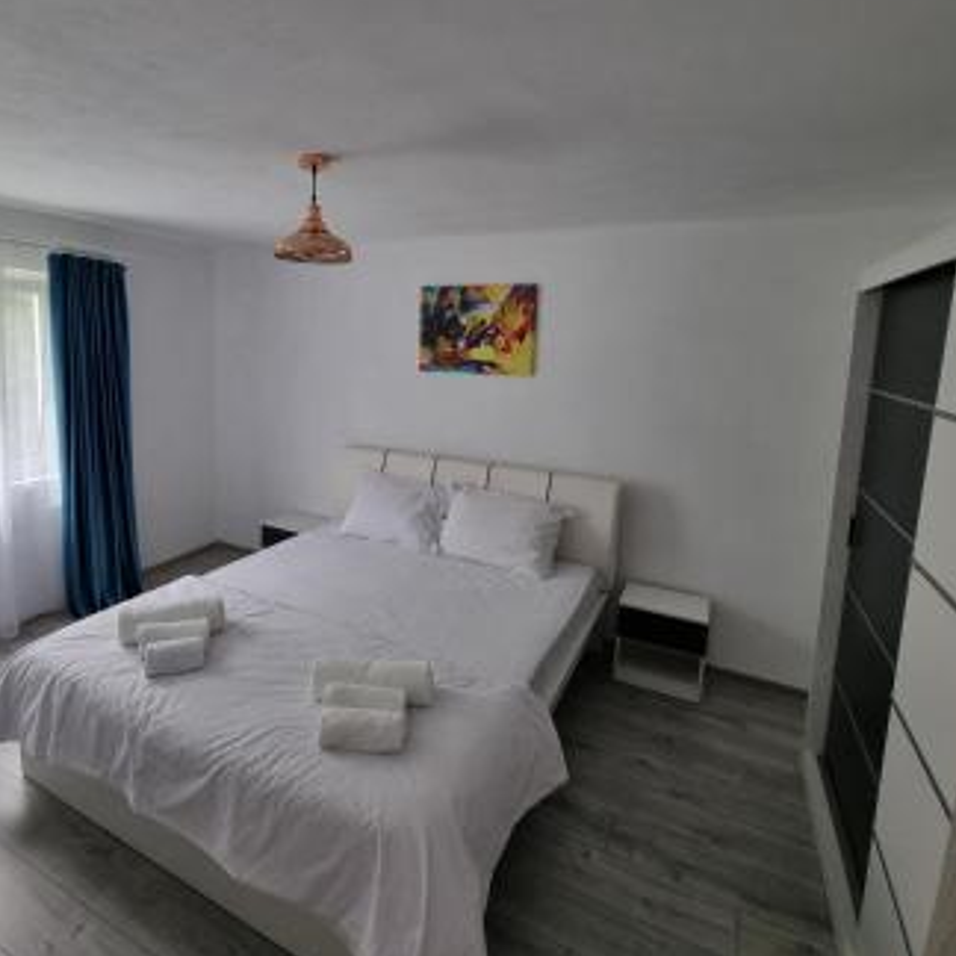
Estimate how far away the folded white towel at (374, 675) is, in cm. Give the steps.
Opposite edges: (309, 682), (435, 683)
Real size: about 40.4 cm
Size in pixels = sqrt((435 - 309)^2 + (683 - 682)^2) = 126 px
Focal length: about 580 px
Distance from the camera = focal length * real size / size in pixels = 580 * 40.4 / 126 = 186.0 cm
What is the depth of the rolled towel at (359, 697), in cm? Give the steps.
Opposite edges: (322, 694), (407, 701)
Real size: about 25.7 cm
Size in pixels = sqrt((407 - 322)^2 + (701 - 694)^2) = 85 px
Distance from the camera = focal length * real size / size in pixels = 580 * 25.7 / 85 = 175.4 cm
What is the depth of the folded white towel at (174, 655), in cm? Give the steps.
Opposite edges: (141, 661), (207, 653)
Real size: about 22.2 cm
Size in pixels = sqrt((207 - 141)^2 + (661 - 653)^2) = 66 px
Distance from the camera = focal length * real size / size in pixels = 580 * 22.2 / 66 = 195.1 cm
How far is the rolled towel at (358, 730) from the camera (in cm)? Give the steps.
Opposite edges: (318, 727), (407, 734)
Real size: about 24.6 cm
Size in pixels = sqrt((407 - 318)^2 + (734 - 727)^2) = 89 px
Distance from the camera = focal length * real size / size in pixels = 580 * 24.6 / 89 = 160.3 cm
